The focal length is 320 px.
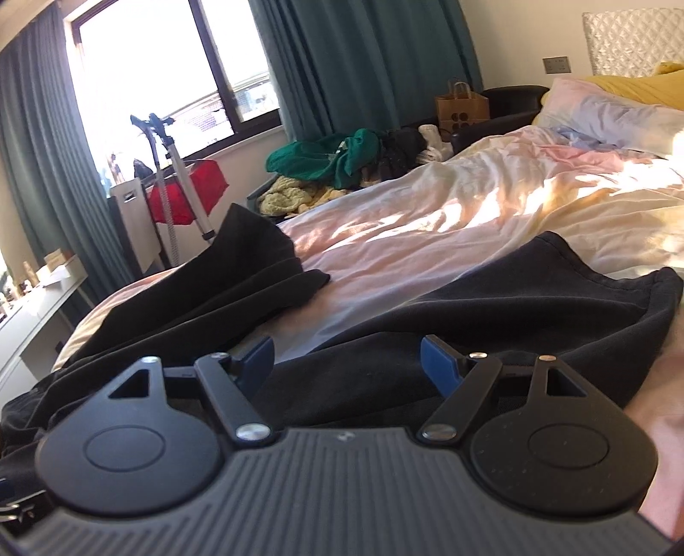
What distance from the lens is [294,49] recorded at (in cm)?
138.4

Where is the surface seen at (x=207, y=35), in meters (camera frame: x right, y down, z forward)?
(-0.833, -1.368, 1.387)

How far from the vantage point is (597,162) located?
52.3cm

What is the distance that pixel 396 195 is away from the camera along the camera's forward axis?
631 mm

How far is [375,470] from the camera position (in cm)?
4.6

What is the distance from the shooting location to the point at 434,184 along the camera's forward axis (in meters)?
0.621

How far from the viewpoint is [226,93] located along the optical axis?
5.142 ft

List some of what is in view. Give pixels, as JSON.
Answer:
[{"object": "pillow", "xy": [607, 116]}]

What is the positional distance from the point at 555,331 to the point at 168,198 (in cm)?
139.6

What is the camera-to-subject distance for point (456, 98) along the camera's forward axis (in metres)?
1.474

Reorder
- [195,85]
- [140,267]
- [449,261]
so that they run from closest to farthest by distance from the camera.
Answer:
[449,261] → [140,267] → [195,85]

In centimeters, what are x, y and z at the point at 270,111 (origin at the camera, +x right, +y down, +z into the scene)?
(-44.0, -87.4, 162.7)

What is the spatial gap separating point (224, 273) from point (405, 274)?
0.255 metres

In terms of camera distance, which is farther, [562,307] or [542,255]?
[542,255]

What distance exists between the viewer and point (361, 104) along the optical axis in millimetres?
1604

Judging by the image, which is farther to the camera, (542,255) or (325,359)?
(542,255)

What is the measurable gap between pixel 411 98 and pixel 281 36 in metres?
0.829

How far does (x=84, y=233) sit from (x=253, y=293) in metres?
1.809
